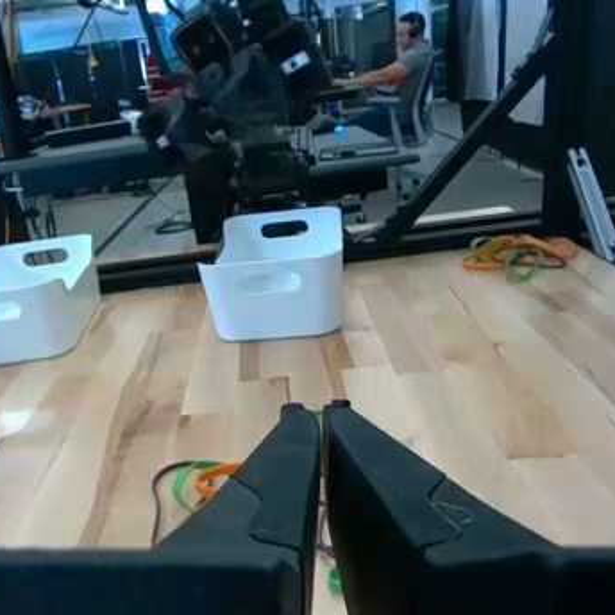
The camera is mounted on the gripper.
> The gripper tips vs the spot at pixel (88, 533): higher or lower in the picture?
higher
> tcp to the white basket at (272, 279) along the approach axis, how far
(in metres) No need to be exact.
about 0.41 m
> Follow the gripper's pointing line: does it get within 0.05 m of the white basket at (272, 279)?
no
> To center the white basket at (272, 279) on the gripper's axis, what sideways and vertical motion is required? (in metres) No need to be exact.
left 0.01 m / down 0.08 m
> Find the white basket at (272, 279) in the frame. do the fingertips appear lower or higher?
lower
